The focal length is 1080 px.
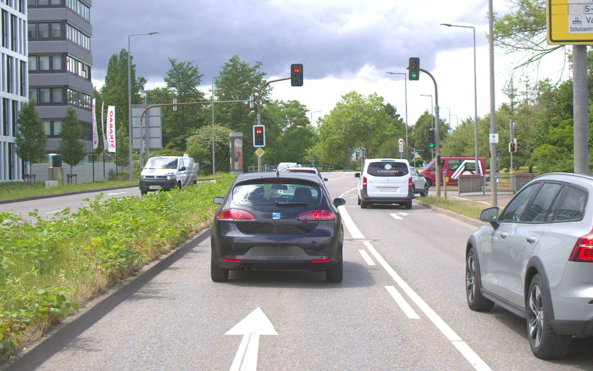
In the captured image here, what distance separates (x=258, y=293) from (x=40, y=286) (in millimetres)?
3528

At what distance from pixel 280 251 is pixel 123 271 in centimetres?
199

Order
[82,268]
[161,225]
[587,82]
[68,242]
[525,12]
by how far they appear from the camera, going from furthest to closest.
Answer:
[587,82] > [525,12] > [161,225] > [68,242] > [82,268]

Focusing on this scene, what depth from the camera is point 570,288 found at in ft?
25.3

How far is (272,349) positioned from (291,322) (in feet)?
5.36

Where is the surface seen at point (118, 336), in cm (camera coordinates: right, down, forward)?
(-160, 135, 966)

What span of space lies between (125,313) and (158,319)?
0.44 metres

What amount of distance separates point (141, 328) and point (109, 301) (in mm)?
1083

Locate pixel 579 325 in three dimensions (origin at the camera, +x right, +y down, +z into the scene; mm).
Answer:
(2002, 986, 7650)

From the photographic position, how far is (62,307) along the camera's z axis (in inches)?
352

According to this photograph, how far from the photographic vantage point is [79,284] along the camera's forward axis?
10.8 metres

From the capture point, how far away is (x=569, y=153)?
141 ft

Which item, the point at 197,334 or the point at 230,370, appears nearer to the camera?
the point at 230,370

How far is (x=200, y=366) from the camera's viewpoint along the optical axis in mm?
8280

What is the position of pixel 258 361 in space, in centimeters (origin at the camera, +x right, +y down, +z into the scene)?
(-30, 138, 852)

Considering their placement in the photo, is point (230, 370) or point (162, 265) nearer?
point (230, 370)

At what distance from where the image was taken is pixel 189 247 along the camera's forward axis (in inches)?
716

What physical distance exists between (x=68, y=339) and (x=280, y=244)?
4479 mm

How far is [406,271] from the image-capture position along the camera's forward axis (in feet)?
52.1

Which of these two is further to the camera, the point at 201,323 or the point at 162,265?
the point at 162,265

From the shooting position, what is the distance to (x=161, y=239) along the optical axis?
51.7ft

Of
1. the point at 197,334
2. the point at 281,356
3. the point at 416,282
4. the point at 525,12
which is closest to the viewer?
the point at 281,356

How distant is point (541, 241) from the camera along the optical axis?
8.93 meters
